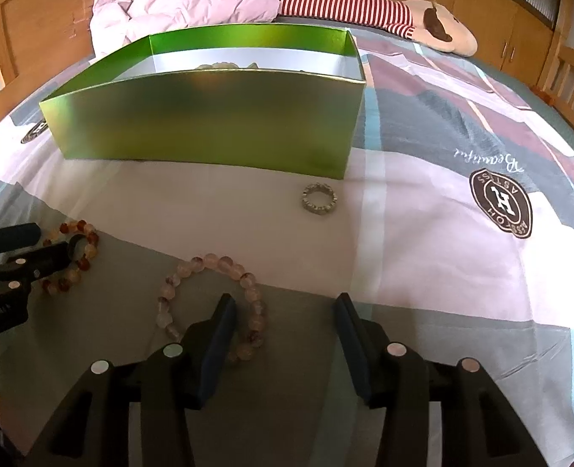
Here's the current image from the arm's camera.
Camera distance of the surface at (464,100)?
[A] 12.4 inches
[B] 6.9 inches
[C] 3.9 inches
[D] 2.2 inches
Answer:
[A]
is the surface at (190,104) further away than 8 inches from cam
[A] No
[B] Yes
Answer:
[A]
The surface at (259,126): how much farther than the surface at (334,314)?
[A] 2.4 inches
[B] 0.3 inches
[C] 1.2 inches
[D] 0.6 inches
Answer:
[C]
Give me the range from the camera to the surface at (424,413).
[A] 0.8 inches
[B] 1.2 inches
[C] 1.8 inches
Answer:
[C]
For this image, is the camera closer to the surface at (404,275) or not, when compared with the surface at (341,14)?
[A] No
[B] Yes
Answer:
[B]
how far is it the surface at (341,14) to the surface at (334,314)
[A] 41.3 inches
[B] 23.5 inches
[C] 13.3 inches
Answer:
[A]
